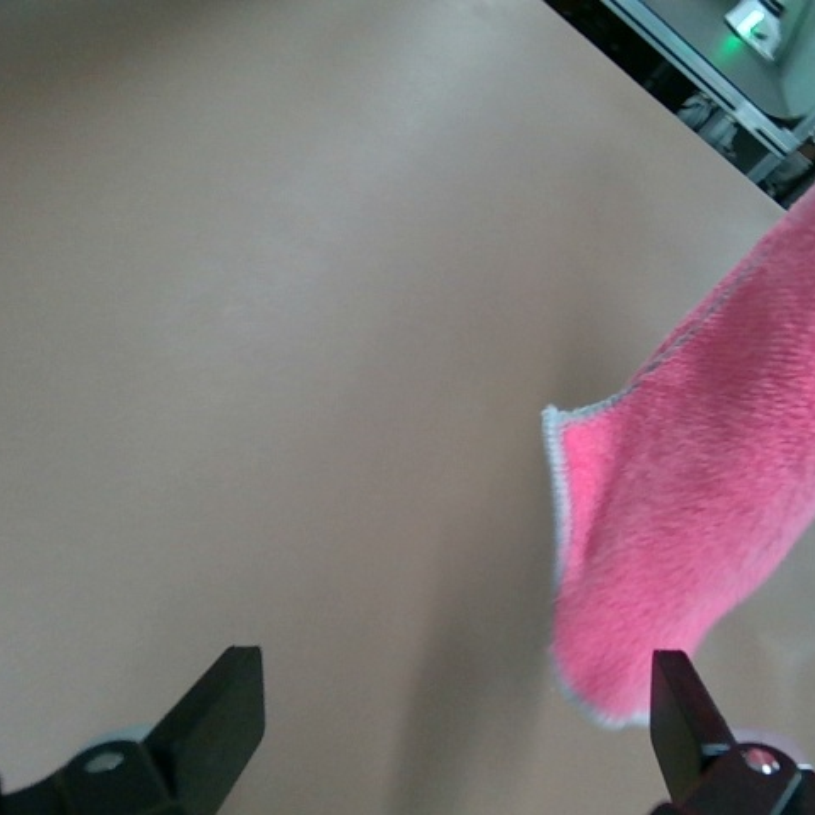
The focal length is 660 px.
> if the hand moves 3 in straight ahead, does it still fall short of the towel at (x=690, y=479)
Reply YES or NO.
YES
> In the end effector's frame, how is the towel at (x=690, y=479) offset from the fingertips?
Shift 9.0 cm to the right, 2.5 cm up and 11.5 cm forward.
